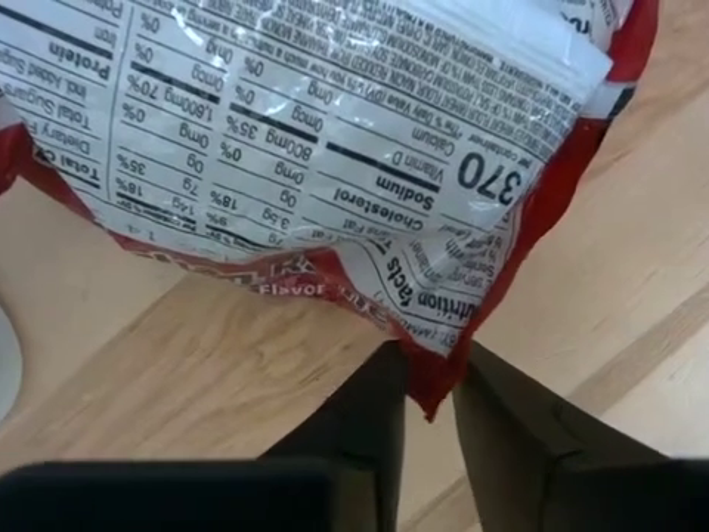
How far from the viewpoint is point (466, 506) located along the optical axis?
0.133 metres

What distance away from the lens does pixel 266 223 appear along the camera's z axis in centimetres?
7.9

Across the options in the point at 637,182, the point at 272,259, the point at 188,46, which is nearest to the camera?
the point at 188,46

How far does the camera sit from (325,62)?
0.067 m

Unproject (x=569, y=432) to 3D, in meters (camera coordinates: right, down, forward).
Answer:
(0.028, 0.022, 0.060)

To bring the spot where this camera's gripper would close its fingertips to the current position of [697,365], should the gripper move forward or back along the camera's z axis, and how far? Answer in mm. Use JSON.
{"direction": "forward", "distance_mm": 21}

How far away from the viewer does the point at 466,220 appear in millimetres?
76

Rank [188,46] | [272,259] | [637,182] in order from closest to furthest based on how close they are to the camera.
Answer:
[188,46], [272,259], [637,182]

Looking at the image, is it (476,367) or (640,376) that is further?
(640,376)

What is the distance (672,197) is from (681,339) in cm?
4.0

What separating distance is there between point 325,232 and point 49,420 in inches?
3.81

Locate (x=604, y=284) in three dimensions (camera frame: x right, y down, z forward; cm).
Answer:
(6.8, 0.5, 12.4)

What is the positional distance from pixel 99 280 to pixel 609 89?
0.119 m

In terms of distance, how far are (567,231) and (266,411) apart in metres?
0.092

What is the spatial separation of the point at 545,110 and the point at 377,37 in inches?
1.10

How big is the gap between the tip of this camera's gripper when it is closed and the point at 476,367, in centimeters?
2.4

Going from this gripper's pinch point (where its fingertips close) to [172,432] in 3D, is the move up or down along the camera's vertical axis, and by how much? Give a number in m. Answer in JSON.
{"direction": "down", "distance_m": 0.023}

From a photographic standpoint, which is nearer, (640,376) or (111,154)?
(111,154)

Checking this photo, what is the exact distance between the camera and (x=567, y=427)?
0.062 m

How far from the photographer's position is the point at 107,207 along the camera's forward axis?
0.268 ft

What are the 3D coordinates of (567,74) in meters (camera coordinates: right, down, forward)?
(0.033, -0.029, 0.071)

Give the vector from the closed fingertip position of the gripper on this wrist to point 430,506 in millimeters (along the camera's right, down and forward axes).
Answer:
(3, 48, 25)

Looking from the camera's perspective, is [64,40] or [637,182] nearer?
[64,40]

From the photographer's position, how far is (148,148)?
74 millimetres

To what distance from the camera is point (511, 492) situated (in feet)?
0.220

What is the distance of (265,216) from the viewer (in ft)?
0.257

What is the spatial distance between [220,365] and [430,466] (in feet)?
0.207
